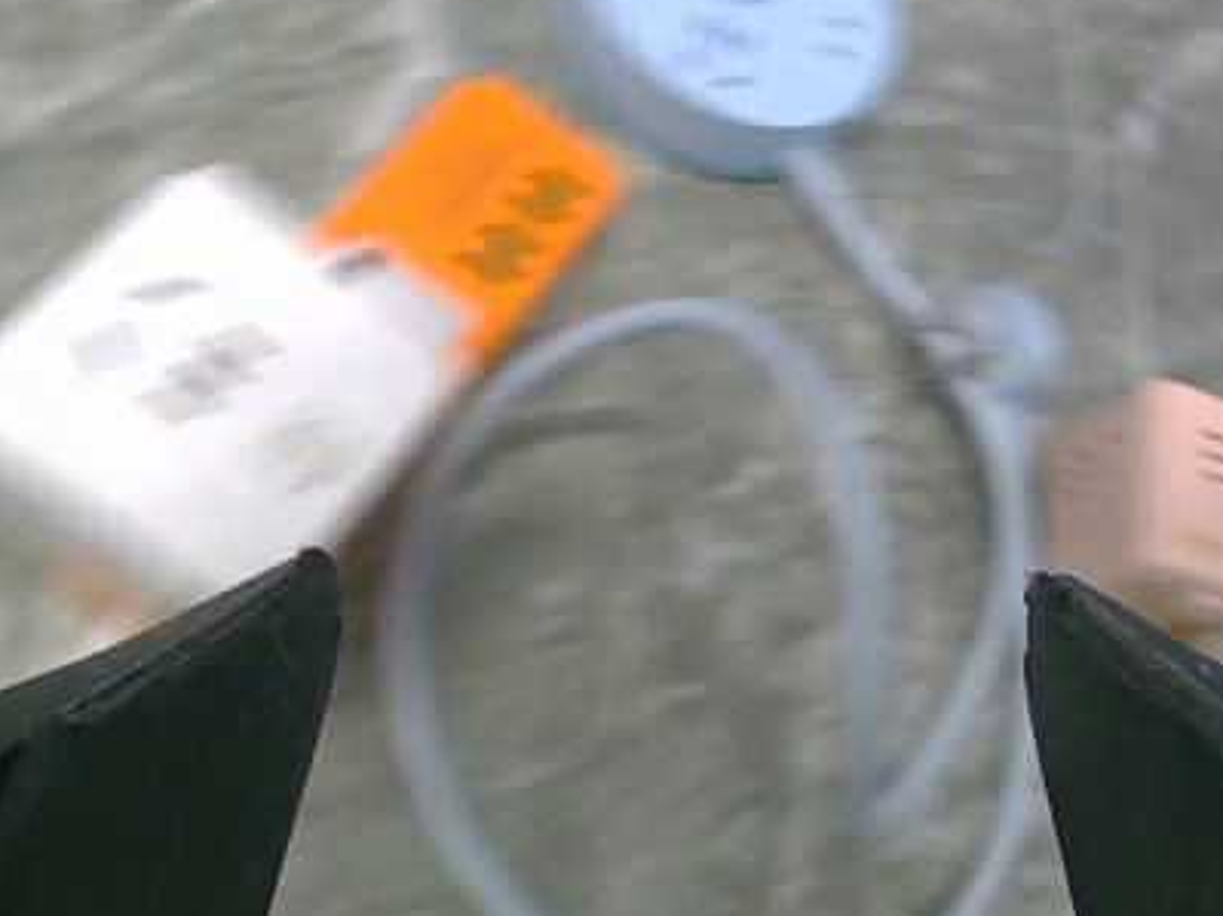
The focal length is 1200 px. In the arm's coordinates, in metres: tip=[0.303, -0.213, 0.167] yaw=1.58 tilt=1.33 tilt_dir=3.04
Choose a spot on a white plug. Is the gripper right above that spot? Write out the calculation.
White plug: at (194, 412)
Spot straight below the gripper: (438, 768)
Error right in the picture ≈ -0.062 m
Error up in the picture ≈ 0.039 m
Picture right, in the arm's axes = (cos(yaw), sin(yaw)) = (cos(1.58), sin(1.58)) = (-0.009, 1.000)
Picture up, in the arm's axes = (-sin(yaw), cos(yaw)) = (-1.000, -0.009)
Move = error right * picture right + error up * picture up = -0.062 * (-0.009, 1.000) + 0.039 * (-1.000, -0.009) = (-0.038, -0.062) m
Goal = tip + move = (0.303, -0.213) + (-0.038, -0.062) = (0.265, -0.275) m
Distance to move = sqrt((-0.038)^2 + (-0.062)^2) = 0.073 m
Lined up (within 0.02 m)? 0.073 >= 0.02, so no
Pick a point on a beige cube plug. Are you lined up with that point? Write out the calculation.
Beige cube plug: at (1175, 488)
Spot straight below the gripper: (438, 768)
Error right in the picture ≈ 0.175 m
Error up in the picture ≈ 0.077 m
Picture right, in the arm's axes = (cos(yaw), sin(yaw)) = (cos(1.58), sin(1.58)) = (-0.009, 1.000)
Picture up, in the arm's axes = (-sin(yaw), cos(yaw)) = (-1.000, -0.009)
Move = error right * picture right + error up * picture up = 0.175 * (-0.009, 1.000) + 0.077 * (-1.000, -0.009) = (-0.079, 0.174) m
Goal = tip + move = (0.303, -0.213) + (-0.079, 0.174) = (0.224, -0.039) m
Distance to move = sqrt((-0.079)^2 + 0.174^2) = 0.191 m
Lined up (within 0.02 m)? 0.191 >= 0.02, so no
